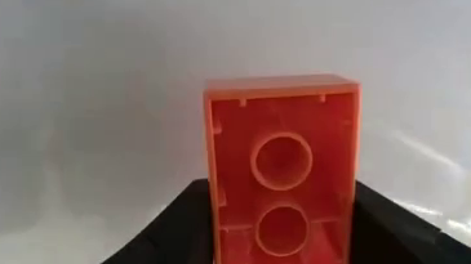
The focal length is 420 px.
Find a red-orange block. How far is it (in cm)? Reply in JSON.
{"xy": [281, 120], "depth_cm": 8.2}
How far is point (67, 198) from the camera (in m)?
0.119
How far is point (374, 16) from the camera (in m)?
0.133
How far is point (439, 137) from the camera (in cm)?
15.0
